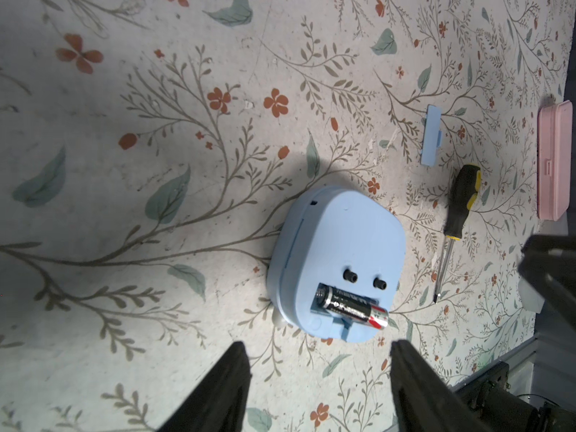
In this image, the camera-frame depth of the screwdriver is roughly 26.5 centimetres.
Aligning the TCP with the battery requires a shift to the right.
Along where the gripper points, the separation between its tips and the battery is 4.8 centimetres.
